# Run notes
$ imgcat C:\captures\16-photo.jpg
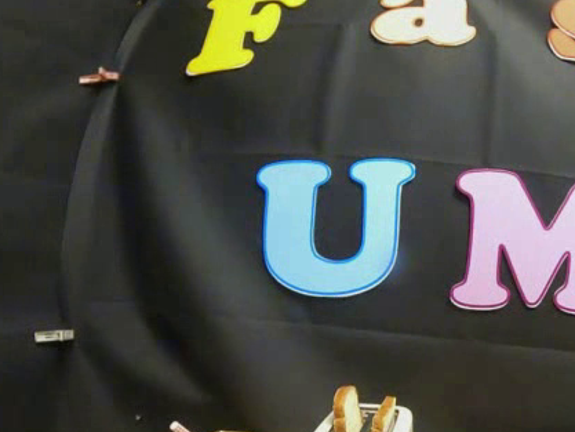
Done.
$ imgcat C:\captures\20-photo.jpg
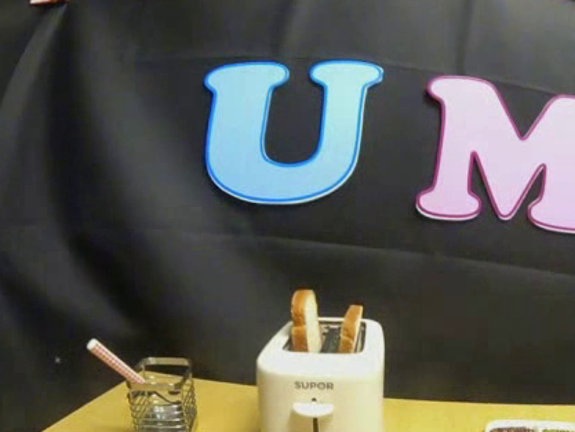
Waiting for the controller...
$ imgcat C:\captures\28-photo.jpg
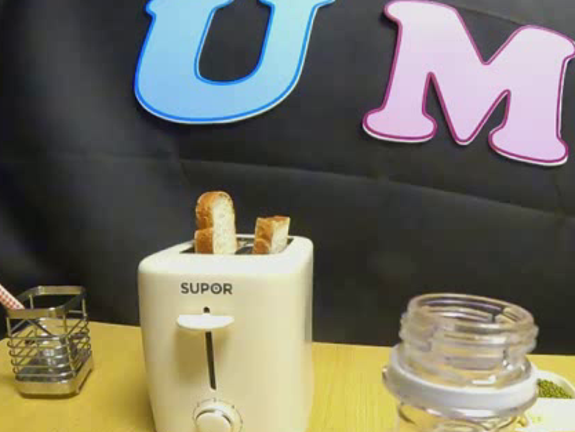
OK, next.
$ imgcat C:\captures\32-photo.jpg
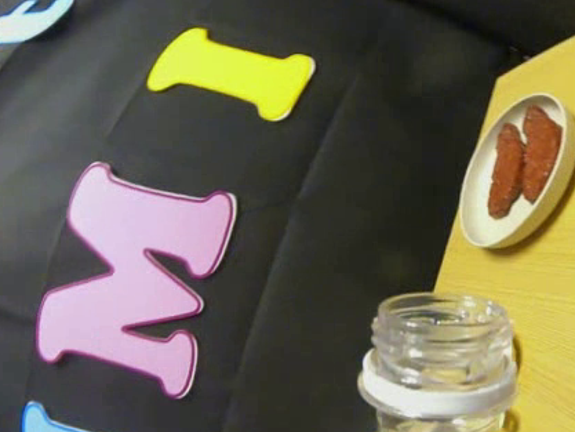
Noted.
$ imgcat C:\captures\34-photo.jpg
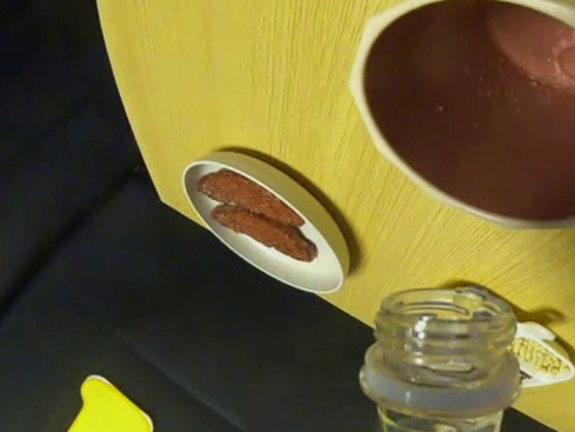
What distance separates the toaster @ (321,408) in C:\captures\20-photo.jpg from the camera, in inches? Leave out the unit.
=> 13.6
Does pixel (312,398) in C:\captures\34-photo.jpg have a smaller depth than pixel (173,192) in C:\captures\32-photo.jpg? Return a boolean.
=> true
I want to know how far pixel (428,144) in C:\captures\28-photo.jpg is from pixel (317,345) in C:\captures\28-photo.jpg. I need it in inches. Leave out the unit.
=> 14.8
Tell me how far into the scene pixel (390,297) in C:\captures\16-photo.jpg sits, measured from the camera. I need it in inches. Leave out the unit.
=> 32.1
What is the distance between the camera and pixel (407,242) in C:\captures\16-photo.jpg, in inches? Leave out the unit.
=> 32.9
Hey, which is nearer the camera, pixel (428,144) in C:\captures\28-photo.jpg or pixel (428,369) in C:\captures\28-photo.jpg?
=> pixel (428,369) in C:\captures\28-photo.jpg
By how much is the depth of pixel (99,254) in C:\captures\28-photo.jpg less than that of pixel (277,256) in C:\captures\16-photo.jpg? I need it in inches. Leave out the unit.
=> 9.7
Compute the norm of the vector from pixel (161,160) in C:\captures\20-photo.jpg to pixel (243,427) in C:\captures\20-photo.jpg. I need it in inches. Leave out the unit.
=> 21.1
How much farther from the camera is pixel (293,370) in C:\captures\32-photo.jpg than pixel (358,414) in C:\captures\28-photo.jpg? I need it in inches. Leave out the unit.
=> 12.3
